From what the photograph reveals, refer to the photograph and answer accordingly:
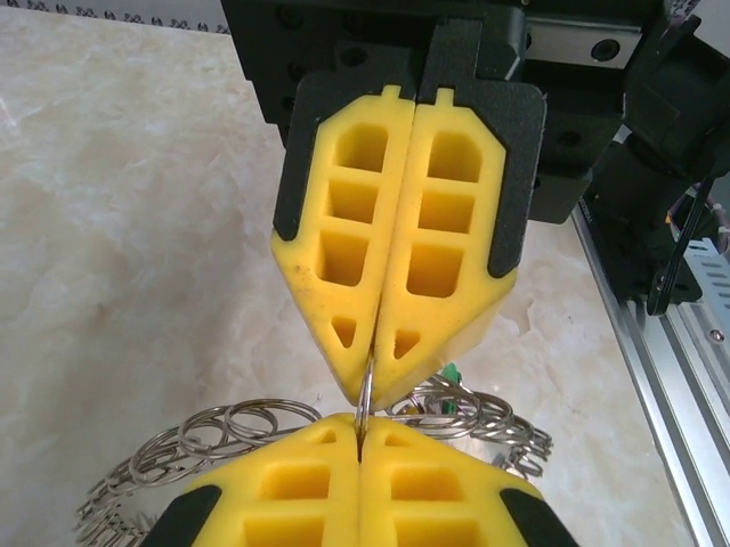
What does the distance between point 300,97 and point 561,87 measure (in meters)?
0.069

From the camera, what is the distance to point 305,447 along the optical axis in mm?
76

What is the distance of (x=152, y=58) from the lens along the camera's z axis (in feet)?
1.549

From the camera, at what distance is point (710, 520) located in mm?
255

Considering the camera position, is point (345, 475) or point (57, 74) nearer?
point (345, 475)

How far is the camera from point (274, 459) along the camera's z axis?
0.072m

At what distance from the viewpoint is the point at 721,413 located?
29.7 centimetres

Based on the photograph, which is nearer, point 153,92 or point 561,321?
point 561,321

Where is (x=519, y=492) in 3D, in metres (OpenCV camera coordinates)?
(0.023, 0.030, 0.063)

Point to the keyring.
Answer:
[217,439]

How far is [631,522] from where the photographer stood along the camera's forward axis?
0.820 feet

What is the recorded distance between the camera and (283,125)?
143 millimetres

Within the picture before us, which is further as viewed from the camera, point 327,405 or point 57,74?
point 57,74

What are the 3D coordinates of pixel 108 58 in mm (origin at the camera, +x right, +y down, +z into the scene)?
(-259, -228, 463)

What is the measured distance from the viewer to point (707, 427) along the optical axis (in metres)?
0.290

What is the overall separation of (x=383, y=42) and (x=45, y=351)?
27.5cm

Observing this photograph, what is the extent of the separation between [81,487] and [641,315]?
385 millimetres

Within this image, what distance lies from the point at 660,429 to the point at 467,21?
0.299 m
